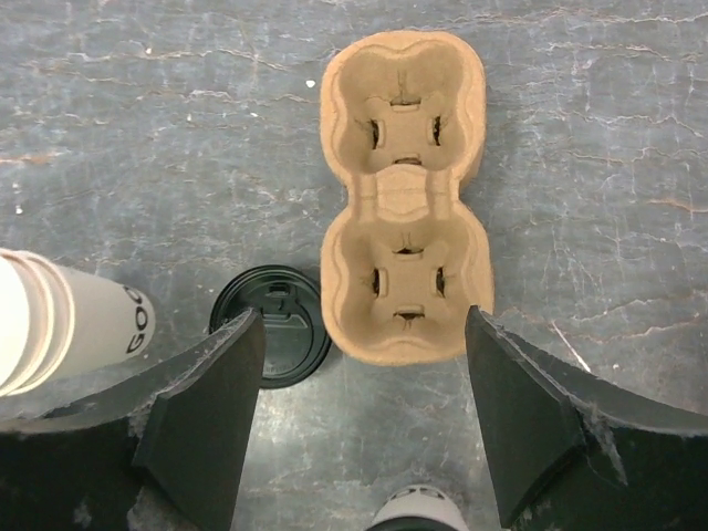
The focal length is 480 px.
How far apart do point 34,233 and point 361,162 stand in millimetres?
311

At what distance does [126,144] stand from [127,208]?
5.9 centimetres

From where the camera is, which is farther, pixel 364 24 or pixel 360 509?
pixel 364 24

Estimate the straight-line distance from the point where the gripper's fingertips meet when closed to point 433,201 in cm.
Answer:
17.4

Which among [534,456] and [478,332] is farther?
[478,332]

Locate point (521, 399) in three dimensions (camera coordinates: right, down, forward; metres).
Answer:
(0.033, 0.027, 0.094)

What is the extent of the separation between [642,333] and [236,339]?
330 mm

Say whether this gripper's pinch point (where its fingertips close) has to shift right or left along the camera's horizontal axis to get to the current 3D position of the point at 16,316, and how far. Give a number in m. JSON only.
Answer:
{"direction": "left", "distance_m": 0.187}

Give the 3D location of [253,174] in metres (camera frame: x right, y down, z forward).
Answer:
(-0.084, -0.077, 0.408)

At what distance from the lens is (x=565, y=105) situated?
372 millimetres

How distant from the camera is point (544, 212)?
0.364m

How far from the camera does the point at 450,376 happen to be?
360mm

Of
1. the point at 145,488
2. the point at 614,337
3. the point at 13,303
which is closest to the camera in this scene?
the point at 145,488

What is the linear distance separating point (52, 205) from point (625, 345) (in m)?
0.493

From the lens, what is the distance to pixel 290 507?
0.368 m

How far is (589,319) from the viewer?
349 mm

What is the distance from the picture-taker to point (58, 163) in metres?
0.441

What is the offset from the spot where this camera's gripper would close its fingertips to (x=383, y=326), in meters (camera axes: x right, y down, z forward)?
(0.017, 0.024, 0.174)

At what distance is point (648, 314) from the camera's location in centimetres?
34.3

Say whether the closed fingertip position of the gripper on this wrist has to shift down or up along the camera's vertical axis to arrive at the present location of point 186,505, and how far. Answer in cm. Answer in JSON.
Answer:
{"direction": "down", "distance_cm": 2.6}

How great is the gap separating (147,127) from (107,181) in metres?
0.060

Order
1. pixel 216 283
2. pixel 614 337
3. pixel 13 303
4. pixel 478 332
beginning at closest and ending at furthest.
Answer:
pixel 478 332 < pixel 13 303 < pixel 614 337 < pixel 216 283

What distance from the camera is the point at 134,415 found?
7.2cm

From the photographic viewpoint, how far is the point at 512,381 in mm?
100

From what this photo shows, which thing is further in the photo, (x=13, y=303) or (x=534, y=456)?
(x=13, y=303)

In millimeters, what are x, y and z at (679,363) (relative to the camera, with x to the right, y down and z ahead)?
(236, 71, 335)

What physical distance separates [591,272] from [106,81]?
1.479ft
